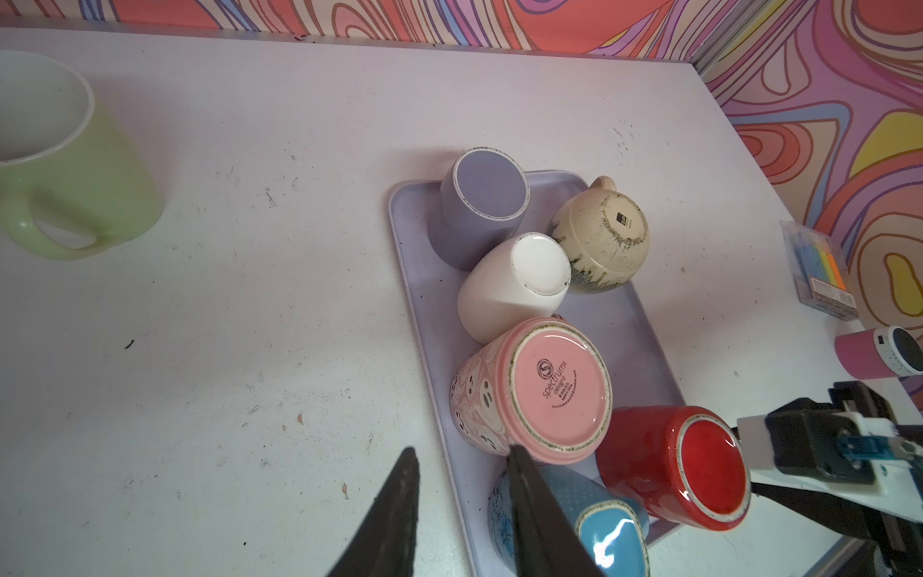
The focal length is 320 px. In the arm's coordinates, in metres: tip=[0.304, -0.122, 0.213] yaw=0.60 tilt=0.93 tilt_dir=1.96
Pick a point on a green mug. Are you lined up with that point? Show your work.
Green mug: at (88, 193)
Where the gripper would land if it went straight down: (395, 453)
Offset right in the picture: about -0.220 m
Offset up in the picture: about 0.149 m
Picture right, in the arm's axes = (cos(yaw), sin(yaw)) = (cos(0.60), sin(0.60)) = (0.825, 0.565)
Picture up, in the arm's axes = (-sin(yaw), cos(yaw)) = (-0.565, 0.825)
Move = offset right * picture right + offset up * picture up = -0.220 * (0.825, 0.565) + 0.149 * (-0.565, 0.825) = (-0.266, -0.001) m
Target = tip + move = (0.304, -0.122) + (-0.266, -0.001) = (0.038, -0.123) m
Length of the move = sqrt((-0.266)^2 + (-0.001)^2) = 0.266 m
Lined up (within 0.02 m)? 0.266 >= 0.02, so no
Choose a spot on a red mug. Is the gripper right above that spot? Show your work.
Red mug: at (668, 453)
Where the gripper would land if it went straight down: (395, 453)
Offset right in the picture: about 0.199 m
Offset up in the picture: about -0.002 m
Picture right, in the arm's axes = (cos(yaw), sin(yaw)) = (cos(0.60), sin(0.60)) = (0.825, 0.565)
Picture up, in the arm's axes = (-sin(yaw), cos(yaw)) = (-0.565, 0.825)
Move = offset right * picture right + offset up * picture up = 0.199 * (0.825, 0.565) + (-0.002) * (-0.565, 0.825) = (0.165, 0.111) m
Target = tip + move = (0.304, -0.122) + (0.165, 0.111) = (0.469, -0.011) m
Length of the move = sqrt(0.165^2 + 0.111^2) = 0.199 m
Lined up (within 0.02 m)? 0.199 >= 0.02, so no
